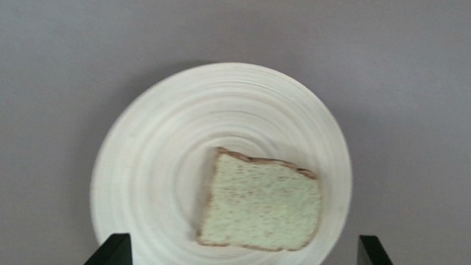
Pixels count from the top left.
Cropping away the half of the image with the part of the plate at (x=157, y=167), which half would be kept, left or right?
right
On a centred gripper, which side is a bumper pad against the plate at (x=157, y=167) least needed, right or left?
right
